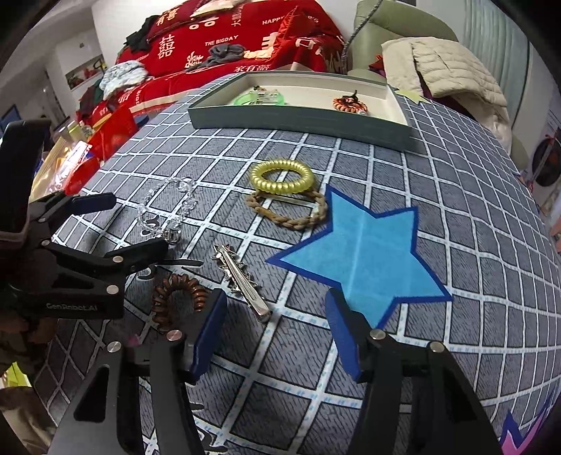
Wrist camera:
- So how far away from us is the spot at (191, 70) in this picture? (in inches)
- 42.2 in
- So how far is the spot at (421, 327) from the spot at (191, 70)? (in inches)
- 67.1 in
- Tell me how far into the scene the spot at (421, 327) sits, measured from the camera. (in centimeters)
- 10.8 cm
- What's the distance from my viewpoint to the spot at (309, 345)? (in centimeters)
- 11.2 cm
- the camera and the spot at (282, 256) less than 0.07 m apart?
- No
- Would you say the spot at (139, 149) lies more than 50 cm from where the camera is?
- No
